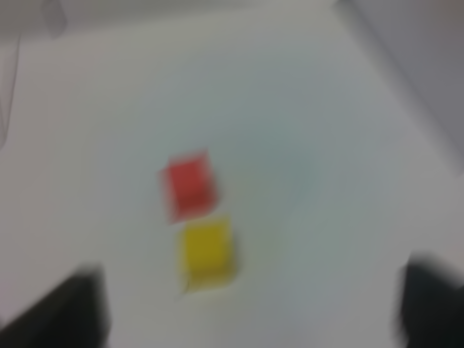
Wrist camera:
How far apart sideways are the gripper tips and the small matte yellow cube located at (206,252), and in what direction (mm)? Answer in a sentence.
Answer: Taken left-right from the claw, the small matte yellow cube located at (206,252) is located 24 mm left.
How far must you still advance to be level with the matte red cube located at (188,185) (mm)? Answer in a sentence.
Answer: Looking down the gripper's axis, the fingertips are behind the matte red cube located at (188,185) by 261 mm.
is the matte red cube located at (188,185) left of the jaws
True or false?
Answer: true
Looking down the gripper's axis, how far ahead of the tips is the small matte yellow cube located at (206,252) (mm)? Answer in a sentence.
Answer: Along the tool axis, the small matte yellow cube located at (206,252) sits beyond the tool tip by 193 mm.
